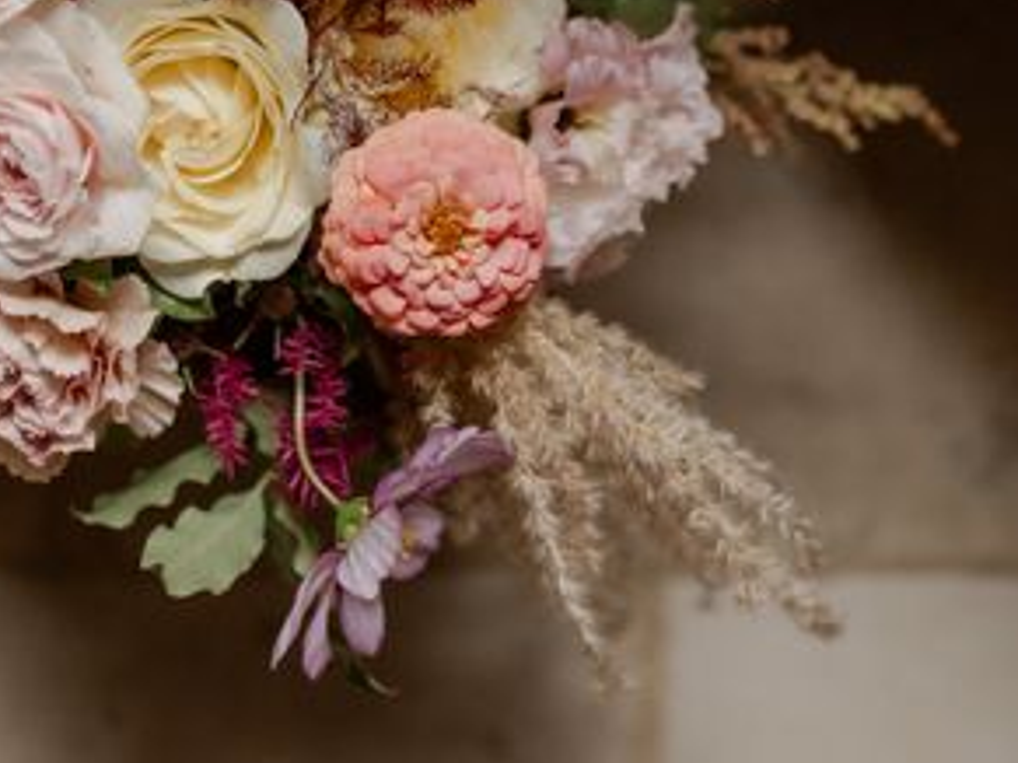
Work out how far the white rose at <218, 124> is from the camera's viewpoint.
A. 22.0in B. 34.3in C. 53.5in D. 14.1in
B. 34.3in
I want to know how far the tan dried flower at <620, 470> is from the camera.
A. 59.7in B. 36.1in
B. 36.1in
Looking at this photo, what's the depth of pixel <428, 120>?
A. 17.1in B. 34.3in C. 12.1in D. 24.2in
B. 34.3in
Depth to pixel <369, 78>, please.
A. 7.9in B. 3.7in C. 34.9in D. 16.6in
C. 34.9in
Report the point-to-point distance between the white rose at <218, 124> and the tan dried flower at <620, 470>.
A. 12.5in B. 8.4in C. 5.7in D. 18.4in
C. 5.7in
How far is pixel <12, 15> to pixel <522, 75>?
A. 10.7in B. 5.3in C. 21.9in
B. 5.3in
